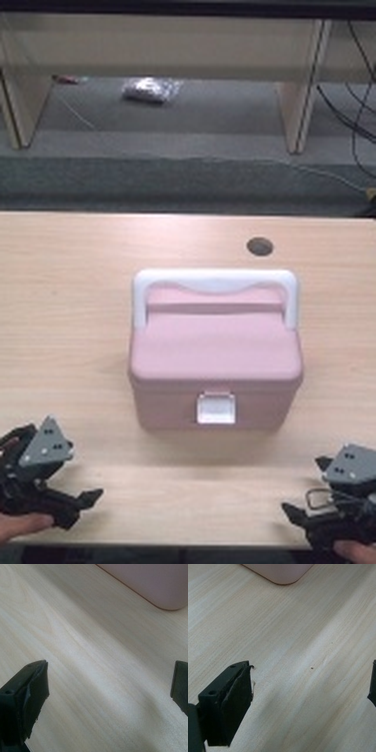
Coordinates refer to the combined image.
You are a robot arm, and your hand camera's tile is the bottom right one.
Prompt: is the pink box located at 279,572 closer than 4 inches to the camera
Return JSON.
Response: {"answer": false}

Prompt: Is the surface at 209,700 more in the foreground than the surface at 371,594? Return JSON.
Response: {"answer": true}

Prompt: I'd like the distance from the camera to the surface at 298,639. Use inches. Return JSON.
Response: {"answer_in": 5.7}

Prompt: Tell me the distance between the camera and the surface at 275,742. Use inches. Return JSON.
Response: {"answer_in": 4.6}

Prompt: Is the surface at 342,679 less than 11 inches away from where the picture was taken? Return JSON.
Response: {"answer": true}

